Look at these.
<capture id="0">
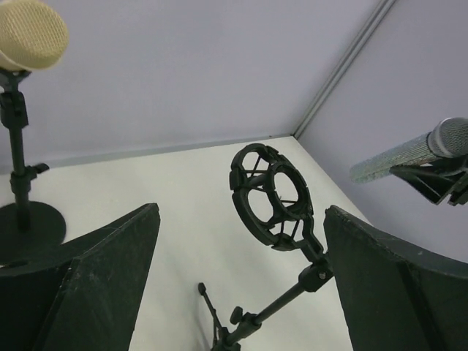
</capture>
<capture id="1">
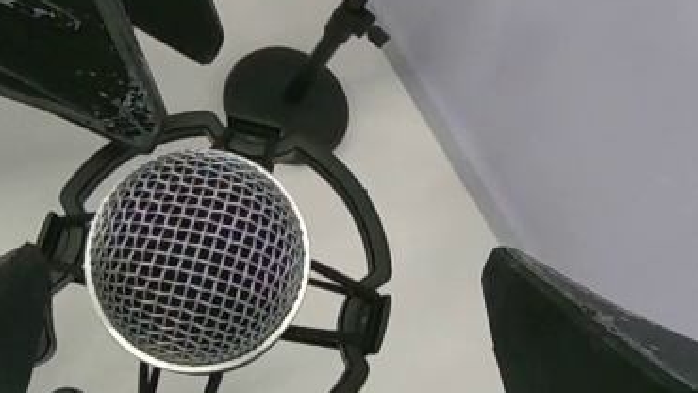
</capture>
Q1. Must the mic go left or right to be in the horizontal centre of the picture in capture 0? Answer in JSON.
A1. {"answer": "left"}

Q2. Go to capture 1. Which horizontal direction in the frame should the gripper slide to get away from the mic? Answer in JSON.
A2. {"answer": "right"}

